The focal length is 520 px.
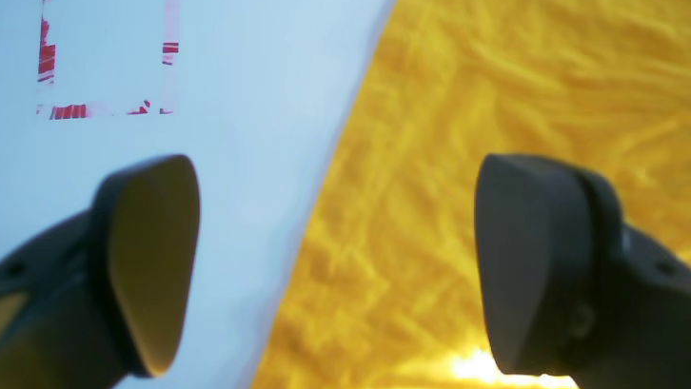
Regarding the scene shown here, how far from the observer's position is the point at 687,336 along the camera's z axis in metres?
0.064

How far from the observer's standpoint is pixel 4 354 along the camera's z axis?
0.213 ft

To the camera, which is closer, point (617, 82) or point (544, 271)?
point (544, 271)

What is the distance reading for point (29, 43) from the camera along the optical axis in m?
0.322

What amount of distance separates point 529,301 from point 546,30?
238 mm

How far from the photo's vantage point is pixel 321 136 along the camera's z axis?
11.12 inches

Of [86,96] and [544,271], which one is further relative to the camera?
[86,96]

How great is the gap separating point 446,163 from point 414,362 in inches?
4.02

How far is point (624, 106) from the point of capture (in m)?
0.263

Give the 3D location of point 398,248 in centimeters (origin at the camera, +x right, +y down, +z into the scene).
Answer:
(2.7, 2.8, 26.2)

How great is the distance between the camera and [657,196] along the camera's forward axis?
250 millimetres

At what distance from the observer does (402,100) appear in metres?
0.281

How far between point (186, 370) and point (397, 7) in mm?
226

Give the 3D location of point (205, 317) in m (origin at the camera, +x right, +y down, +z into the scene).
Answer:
(-0.073, 0.064, 0.266)

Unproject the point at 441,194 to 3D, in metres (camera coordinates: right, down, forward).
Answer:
(0.049, 0.000, 0.266)

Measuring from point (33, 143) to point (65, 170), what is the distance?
0.092 ft

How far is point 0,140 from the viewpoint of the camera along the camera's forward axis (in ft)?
1.009

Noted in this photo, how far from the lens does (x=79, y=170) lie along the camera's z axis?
0.296 m

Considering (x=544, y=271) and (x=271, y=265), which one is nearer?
(x=544, y=271)

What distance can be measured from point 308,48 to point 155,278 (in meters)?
0.227

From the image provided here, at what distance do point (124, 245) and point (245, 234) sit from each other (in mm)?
193
